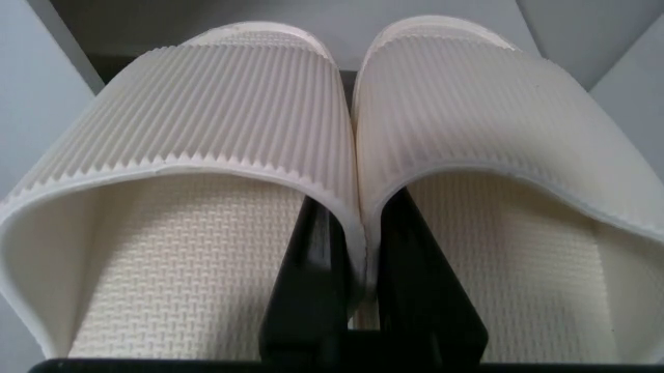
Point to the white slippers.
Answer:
(228,135)

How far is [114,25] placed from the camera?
208 millimetres
